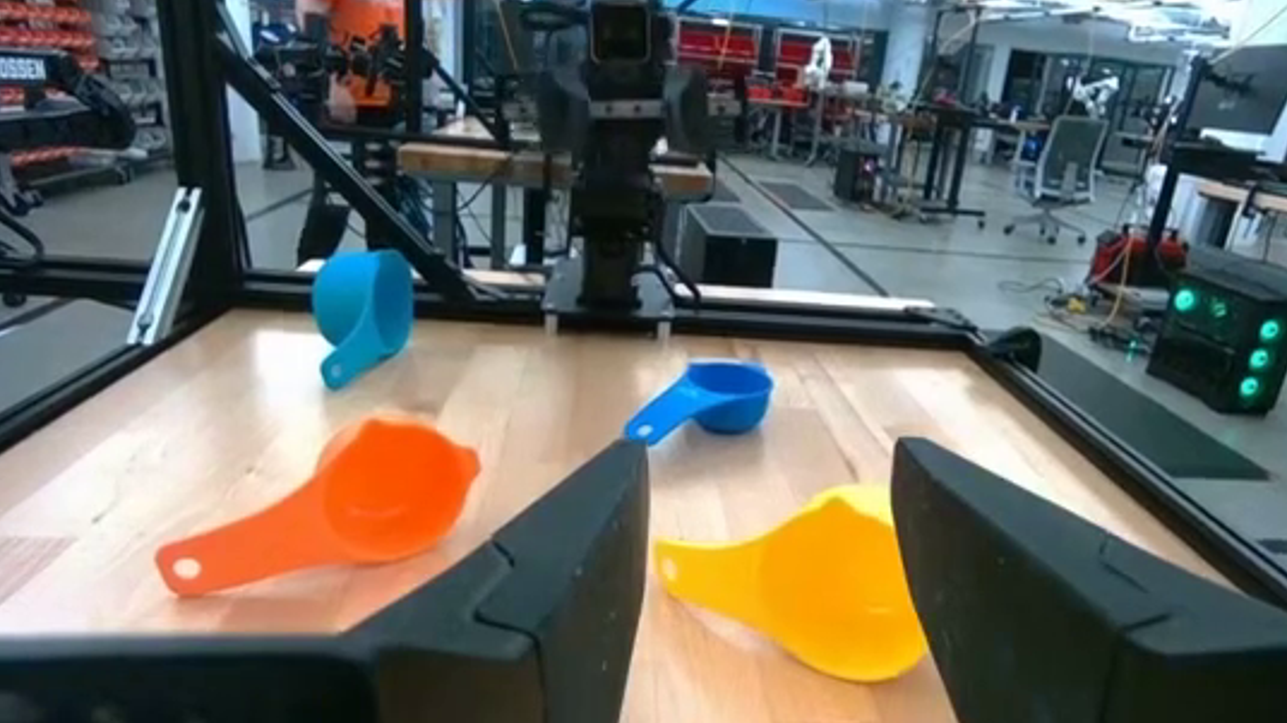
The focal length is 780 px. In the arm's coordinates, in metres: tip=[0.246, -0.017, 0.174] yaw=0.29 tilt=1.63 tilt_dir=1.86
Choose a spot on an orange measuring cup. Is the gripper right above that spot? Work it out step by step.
Orange measuring cup: pixel (378, 505)
Where the gripper would land: below the image
Error right in the image ≈ -0.160 m
Error up in the image ≈ 0.253 m
Image right, in the arm's axes = (cos(yaw), sin(yaw)) = (cos(0.29), sin(0.29)) = (0.958, 0.286)
Image up, in the arm's axes = (-sin(yaw), cos(yaw)) = (-0.286, 0.958)
Move = error right × image right + error up × image up = -0.160 × (0.958, 0.286) + 0.253 × (-0.286, 0.958) = (-0.226, 0.197) m
Goal = tip + move = (0.246, -0.017) + (-0.226, 0.197) = (0.020, 0.180) m
Distance to move = √((-0.226)² + 0.197²) = 0.300 m
Lined up (within 0.02 m)? 0.300 ≥ 0.02, so no
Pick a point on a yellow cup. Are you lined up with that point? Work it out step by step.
Yellow cup: pixel (805, 582)
Where the gripper would land: below the image
Error right in the image ≈ 0.051 m
Error up in the image ≈ 0.205 m
Image right, in the arm's axes = (cos(yaw), sin(yaw)) = (cos(0.29), sin(0.29)) = (0.958, 0.286)
Image up, in the arm's axes = (-sin(yaw), cos(yaw)) = (-0.286, 0.958)
Move = error right × image right + error up × image up = 0.051 × (0.958, 0.286) + 0.205 × (-0.286, 0.958) = (-0.010, 0.211) m
Goal = tip + move = (0.246, -0.017) + (-0.010, 0.211) = (0.236, 0.194) m
Distance to move = √((-0.010)² + 0.211²) = 0.211 m
Lined up (within 0.02 m)? 0.211 ≥ 0.02, so no
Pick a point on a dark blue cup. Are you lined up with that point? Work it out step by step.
Dark blue cup: pixel (719, 397)
Where the gripper would land: below the image
Error right in the image ≈ 0.014 m
Error up in the image ≈ 0.412 m
Image right, in the arm's axes = (cos(yaw), sin(yaw)) = (cos(0.29), sin(0.29)) = (0.958, 0.286)
Image up, in the arm's axes = (-sin(yaw), cos(yaw)) = (-0.286, 0.958)
Move = error right × image right + error up × image up = 0.014 × (0.958, 0.286) + 0.412 × (-0.286, 0.958) = (-0.104, 0.399) m
Goal = tip + move = (0.246, -0.017) + (-0.104, 0.399) = (0.142, 0.382) m
Distance to move = √((-0.104)² + 0.399²) = 0.412 m
Lined up (within 0.02 m)? 0.412 ≥ 0.02, so no
